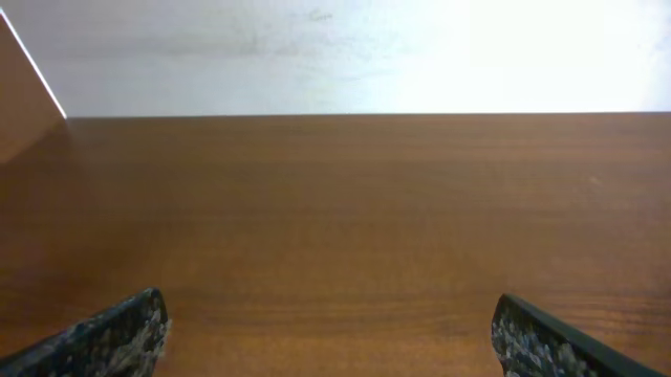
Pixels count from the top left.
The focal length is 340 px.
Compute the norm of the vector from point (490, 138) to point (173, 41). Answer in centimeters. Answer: Best guess: 55.5 cm.
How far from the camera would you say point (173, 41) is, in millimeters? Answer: Roughly 569 mm.
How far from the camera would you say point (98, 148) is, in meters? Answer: Estimated at 0.586 m.
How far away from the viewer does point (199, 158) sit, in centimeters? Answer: Roughly 55.1 cm from the viewpoint.
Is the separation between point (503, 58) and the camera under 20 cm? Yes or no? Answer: No
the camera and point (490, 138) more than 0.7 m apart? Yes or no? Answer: No
